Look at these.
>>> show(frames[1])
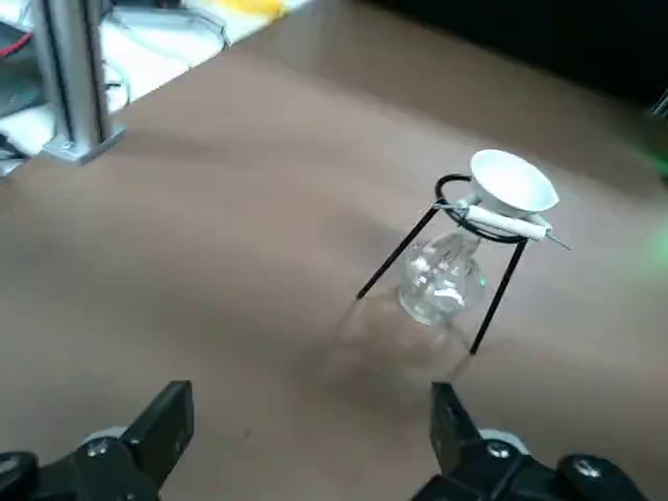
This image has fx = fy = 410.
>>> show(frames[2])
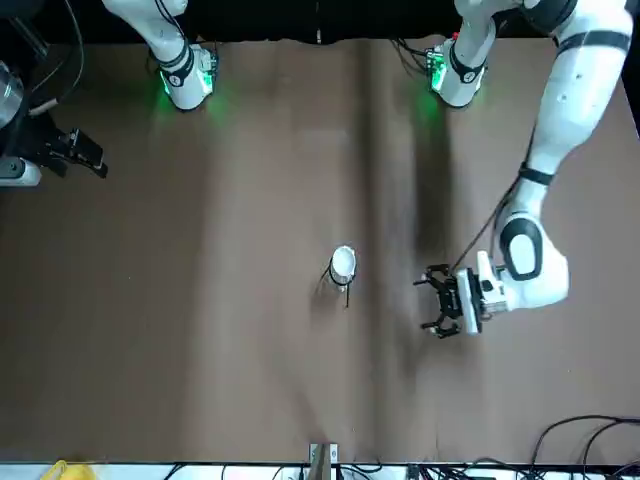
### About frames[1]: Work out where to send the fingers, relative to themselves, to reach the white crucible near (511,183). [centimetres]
right: 13.0, up: 8.5 and forward: 14.4

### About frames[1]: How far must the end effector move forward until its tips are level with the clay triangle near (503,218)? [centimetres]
13.0

